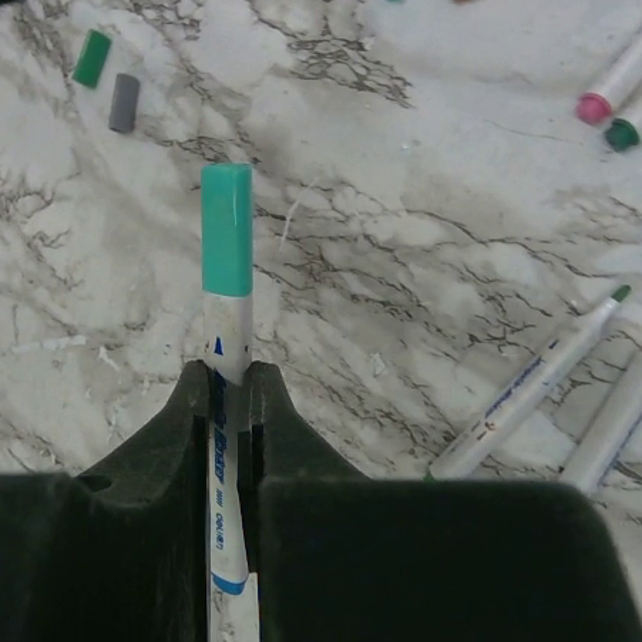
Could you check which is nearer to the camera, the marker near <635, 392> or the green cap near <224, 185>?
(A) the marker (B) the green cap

(B)

